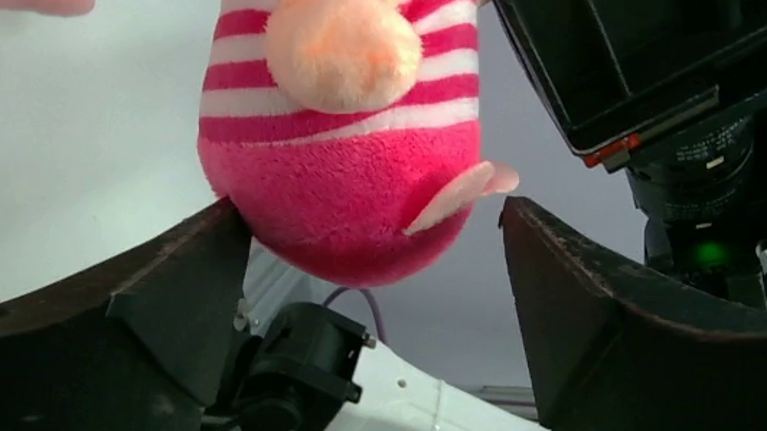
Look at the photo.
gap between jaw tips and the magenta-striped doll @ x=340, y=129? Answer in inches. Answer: roughly 1.6 in
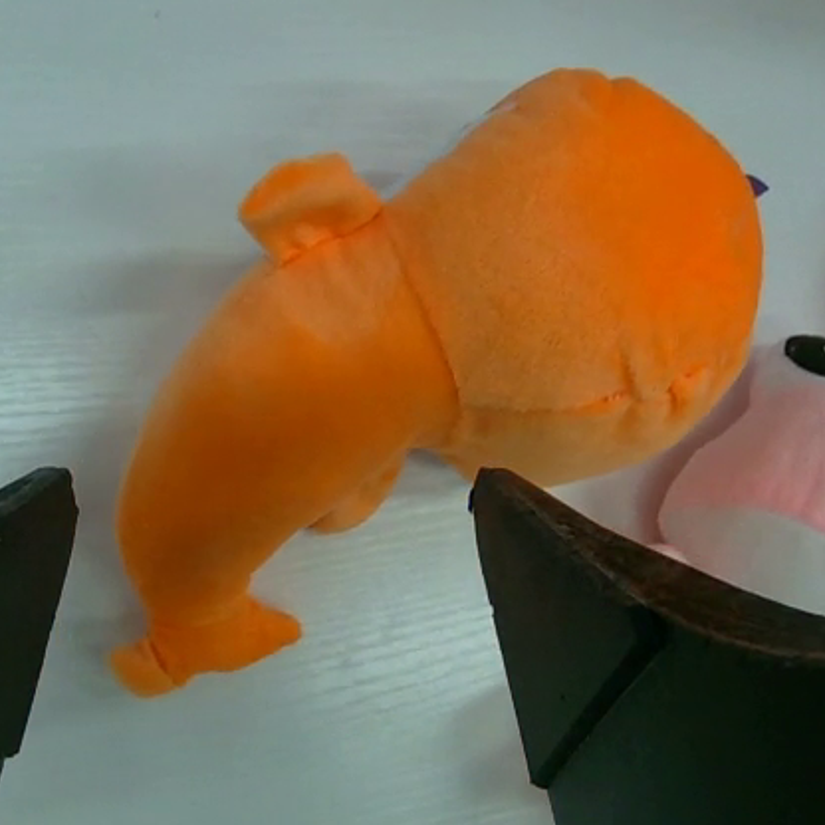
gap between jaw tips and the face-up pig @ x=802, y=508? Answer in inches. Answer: roughly 6.8 in
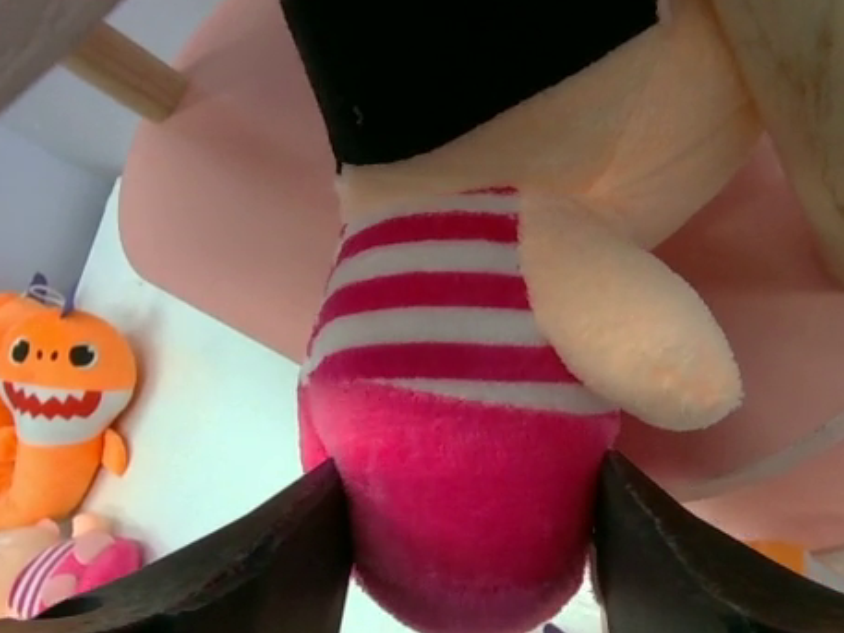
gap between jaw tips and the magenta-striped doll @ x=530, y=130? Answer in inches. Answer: roughly 2.6 in
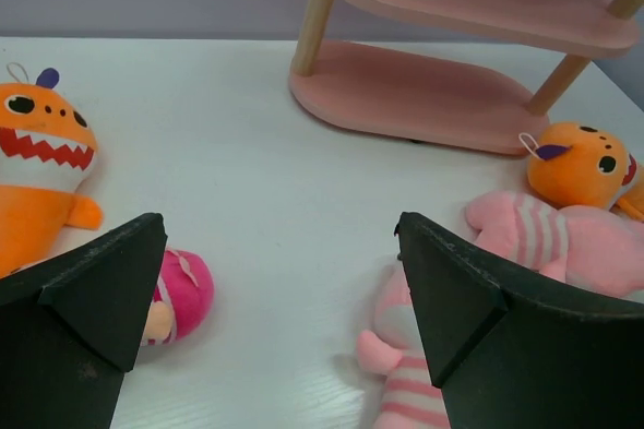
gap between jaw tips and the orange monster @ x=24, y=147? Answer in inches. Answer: roughly 12.7 in
